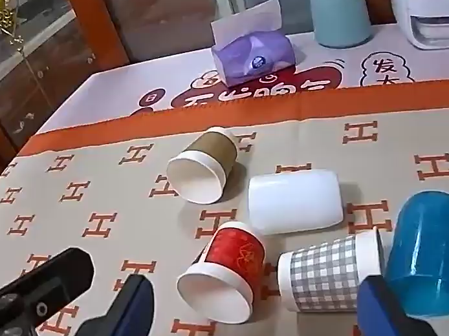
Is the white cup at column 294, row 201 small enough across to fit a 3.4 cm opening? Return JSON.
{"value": false}
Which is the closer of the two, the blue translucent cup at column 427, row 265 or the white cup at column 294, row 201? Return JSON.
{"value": "blue translucent cup"}
